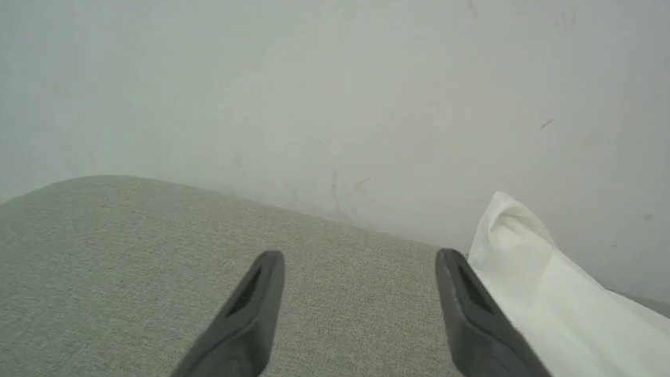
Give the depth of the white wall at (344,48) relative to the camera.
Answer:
I'd say 465 millimeters.
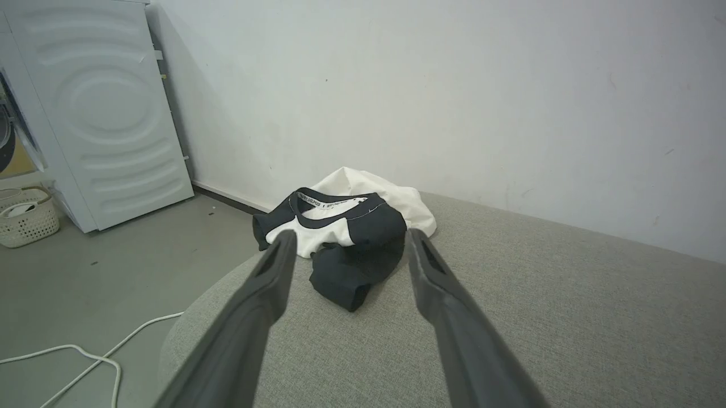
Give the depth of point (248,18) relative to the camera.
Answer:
I'd say 864 millimeters.
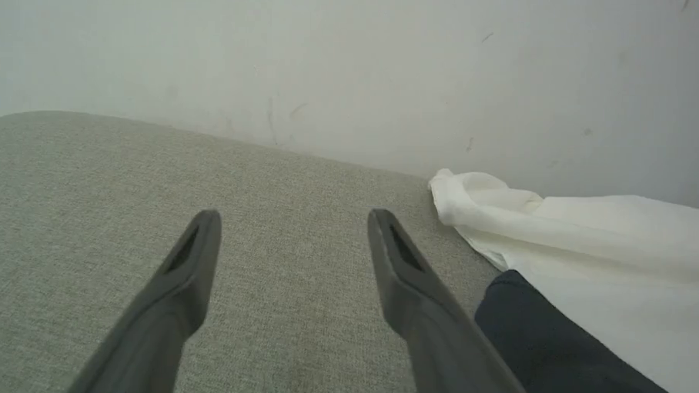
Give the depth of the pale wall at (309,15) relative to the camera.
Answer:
I'd say 429 millimeters.
